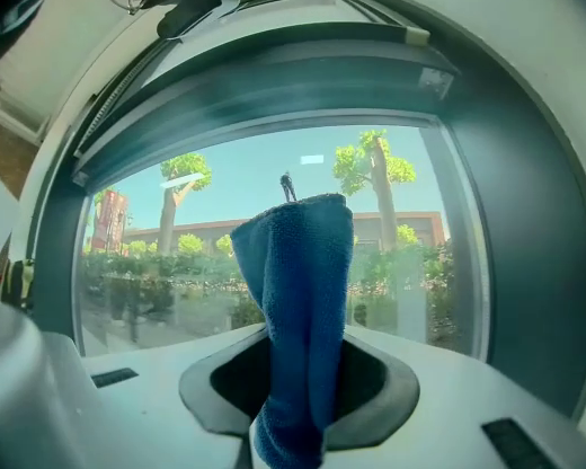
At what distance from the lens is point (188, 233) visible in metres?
0.243

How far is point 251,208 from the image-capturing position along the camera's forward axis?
0.228 meters

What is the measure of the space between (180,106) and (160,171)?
0.476ft

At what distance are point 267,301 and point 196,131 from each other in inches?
11.53

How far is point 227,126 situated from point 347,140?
18.2 centimetres

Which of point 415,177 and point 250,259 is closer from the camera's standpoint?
point 250,259

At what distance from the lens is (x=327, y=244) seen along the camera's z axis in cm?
7.4

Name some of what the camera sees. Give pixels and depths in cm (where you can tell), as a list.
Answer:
- window glass [167,273]
- blue cloth [299,329]: 7.0 cm
- vertical dark frame post [527,260]

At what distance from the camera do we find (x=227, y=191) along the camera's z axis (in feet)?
0.795

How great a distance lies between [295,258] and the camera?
0.251 ft

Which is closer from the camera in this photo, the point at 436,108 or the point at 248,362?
the point at 248,362

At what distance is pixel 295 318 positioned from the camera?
71 millimetres

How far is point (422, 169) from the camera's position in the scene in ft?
0.603

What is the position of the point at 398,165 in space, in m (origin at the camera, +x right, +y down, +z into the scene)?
(0.139, -0.094, 0.196)

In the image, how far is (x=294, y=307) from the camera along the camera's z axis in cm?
7.2

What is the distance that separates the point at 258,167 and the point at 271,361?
0.236 metres

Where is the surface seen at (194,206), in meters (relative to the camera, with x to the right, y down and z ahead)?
(-0.156, -0.044, 0.250)
